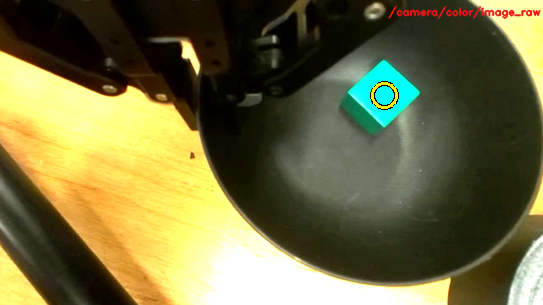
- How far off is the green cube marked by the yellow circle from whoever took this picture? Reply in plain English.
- From where the picture was taken, the green cube marked by the yellow circle is about 18.4cm away.
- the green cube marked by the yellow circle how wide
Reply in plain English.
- From the image, the width of the green cube marked by the yellow circle is estimated at 3.8cm.
